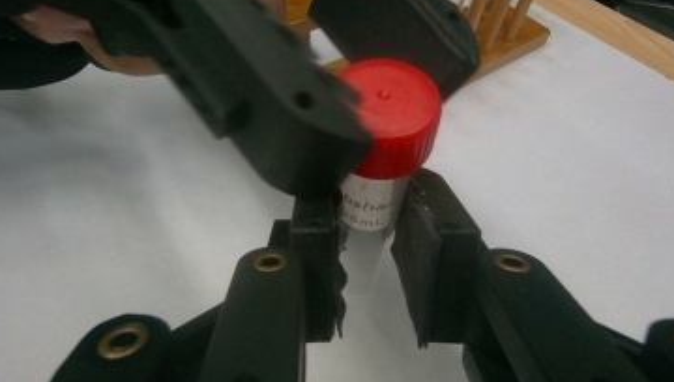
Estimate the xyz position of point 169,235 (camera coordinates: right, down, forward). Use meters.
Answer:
(-0.098, 0.026, 0.236)

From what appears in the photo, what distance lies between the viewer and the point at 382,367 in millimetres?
199

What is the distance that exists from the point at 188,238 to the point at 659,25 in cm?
187.3

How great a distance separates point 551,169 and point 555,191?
19 mm

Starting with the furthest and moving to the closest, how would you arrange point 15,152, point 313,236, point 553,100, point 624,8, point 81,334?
point 624,8 > point 553,100 > point 15,152 > point 81,334 > point 313,236

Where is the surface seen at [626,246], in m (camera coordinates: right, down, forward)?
(0.170, 0.032, 0.243)

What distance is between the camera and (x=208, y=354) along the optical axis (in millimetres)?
52

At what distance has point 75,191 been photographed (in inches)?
9.90

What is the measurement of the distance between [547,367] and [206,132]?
27.0 cm

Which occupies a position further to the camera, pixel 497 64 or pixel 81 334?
pixel 497 64

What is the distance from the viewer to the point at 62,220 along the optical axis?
23.9 centimetres

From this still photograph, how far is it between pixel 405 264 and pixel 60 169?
0.856 ft

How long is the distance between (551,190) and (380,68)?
22.6 centimetres

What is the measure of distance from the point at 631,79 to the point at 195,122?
34.9 centimetres

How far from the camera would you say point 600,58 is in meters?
0.348

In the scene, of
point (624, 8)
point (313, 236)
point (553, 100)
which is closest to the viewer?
point (313, 236)

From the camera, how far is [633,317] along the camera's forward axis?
21.8 cm

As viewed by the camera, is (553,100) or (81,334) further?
(553,100)

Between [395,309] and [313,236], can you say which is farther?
[395,309]

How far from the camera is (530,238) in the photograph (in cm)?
24.3

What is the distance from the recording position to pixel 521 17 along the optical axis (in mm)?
317

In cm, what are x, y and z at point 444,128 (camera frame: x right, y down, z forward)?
(7.8, -4.5, 29.4)

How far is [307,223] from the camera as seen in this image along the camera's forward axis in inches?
3.00
